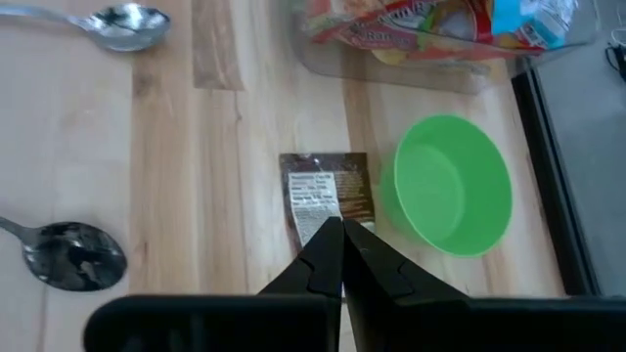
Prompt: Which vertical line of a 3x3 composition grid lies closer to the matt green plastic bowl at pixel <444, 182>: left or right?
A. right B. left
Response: A

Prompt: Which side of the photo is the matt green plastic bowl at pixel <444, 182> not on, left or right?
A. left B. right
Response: A

